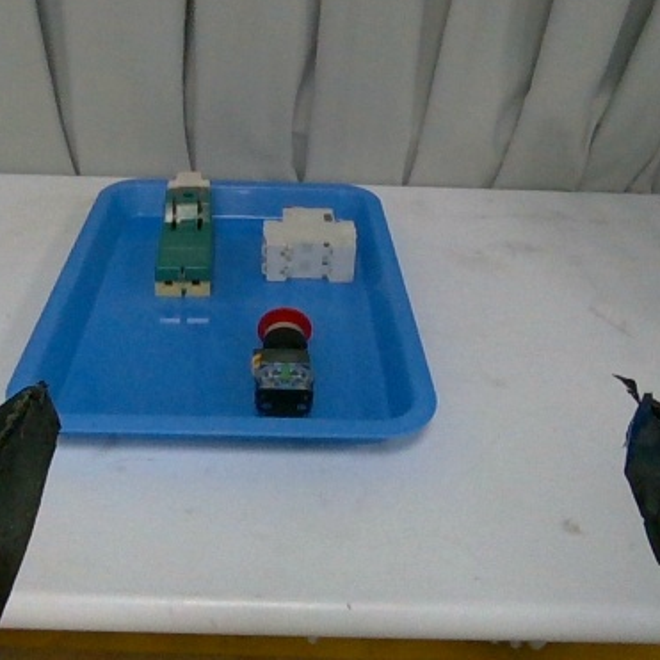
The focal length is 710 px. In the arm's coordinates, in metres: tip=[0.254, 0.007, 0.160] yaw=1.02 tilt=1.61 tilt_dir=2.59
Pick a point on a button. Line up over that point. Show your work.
Button: at (285, 363)
Spot straight below the gripper: below the picture
Offset right in the picture ≈ 0.010 m
Offset up in the picture ≈ 0.285 m
Picture right, in the arm's axes = (cos(yaw), sin(yaw)) = (cos(1.02), sin(1.02)) = (0.523, 0.852)
Picture up, in the arm's axes = (-sin(yaw), cos(yaw)) = (-0.852, 0.523)
Move = offset right × picture right + offset up × picture up = 0.010 × (0.523, 0.852) + 0.285 × (-0.852, 0.523) = (-0.238, 0.158) m
Target = tip + move = (0.254, 0.007) + (-0.238, 0.158) = (0.016, 0.165) m
Length of the move = √((-0.238)² + 0.158²) = 0.286 m
Lined up to begin with (within 0.02 m)? 0.286 ≥ 0.02, so no
